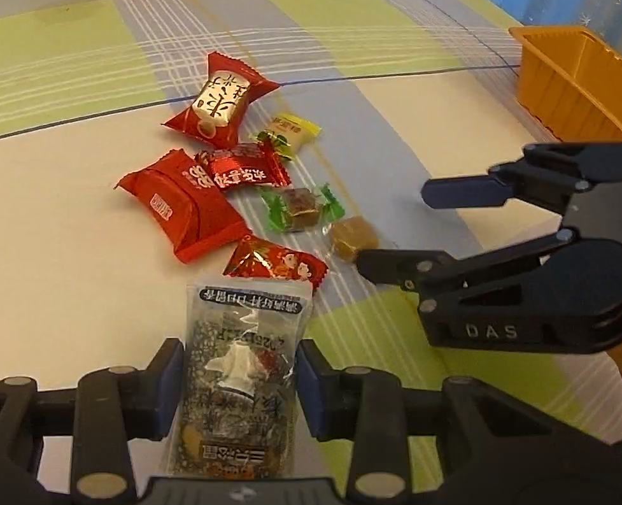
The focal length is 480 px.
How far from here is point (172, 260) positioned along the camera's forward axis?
0.747ft

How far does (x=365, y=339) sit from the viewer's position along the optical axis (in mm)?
229

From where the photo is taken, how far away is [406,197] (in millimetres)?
296

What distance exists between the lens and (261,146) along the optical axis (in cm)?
27.3

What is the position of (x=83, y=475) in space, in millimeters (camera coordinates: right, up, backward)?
(-33, -34, -60)

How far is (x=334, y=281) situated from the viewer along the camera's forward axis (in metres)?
0.245

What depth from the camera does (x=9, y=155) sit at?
238 mm

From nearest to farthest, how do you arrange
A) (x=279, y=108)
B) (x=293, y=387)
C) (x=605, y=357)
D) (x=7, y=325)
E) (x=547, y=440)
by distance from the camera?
1. (x=547, y=440)
2. (x=293, y=387)
3. (x=7, y=325)
4. (x=605, y=357)
5. (x=279, y=108)

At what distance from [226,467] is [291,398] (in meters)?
0.029

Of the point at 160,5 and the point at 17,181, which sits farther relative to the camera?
the point at 160,5

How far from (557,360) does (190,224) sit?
0.219 metres

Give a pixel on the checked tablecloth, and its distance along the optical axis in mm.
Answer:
(0,227), 210 mm

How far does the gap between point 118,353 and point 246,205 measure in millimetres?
109

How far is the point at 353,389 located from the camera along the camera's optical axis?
10.6 cm

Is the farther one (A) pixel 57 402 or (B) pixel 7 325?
(B) pixel 7 325

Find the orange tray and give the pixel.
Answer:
(586,86)

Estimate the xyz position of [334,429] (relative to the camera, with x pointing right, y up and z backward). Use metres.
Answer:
(0.006, -0.040, -0.103)

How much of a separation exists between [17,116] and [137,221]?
12.3 centimetres

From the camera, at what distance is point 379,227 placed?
275mm
